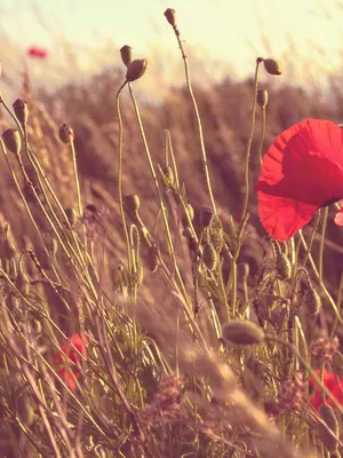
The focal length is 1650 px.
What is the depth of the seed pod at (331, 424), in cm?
87.4
